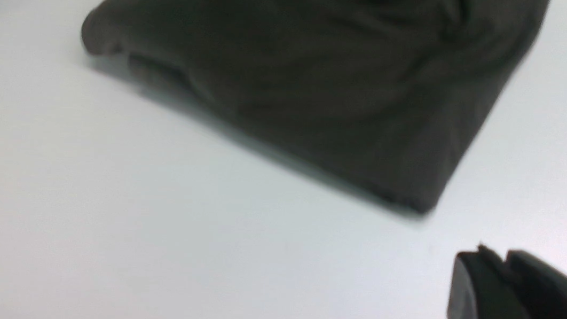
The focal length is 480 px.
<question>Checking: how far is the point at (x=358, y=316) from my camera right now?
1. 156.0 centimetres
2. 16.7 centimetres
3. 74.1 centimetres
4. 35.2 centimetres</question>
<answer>4</answer>
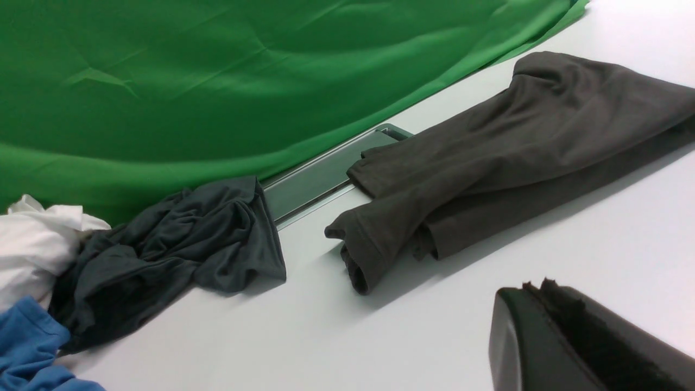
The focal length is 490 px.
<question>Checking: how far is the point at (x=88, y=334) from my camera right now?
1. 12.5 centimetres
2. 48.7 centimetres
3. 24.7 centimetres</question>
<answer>2</answer>
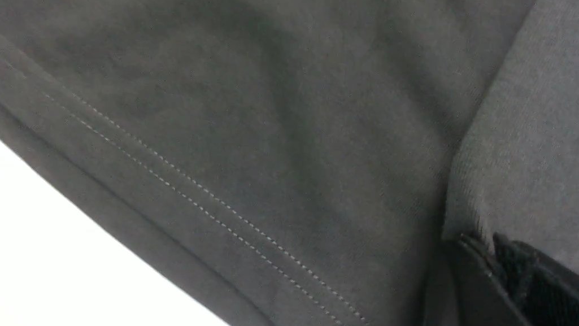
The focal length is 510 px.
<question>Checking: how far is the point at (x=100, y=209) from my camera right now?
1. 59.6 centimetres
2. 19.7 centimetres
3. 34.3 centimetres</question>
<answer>2</answer>
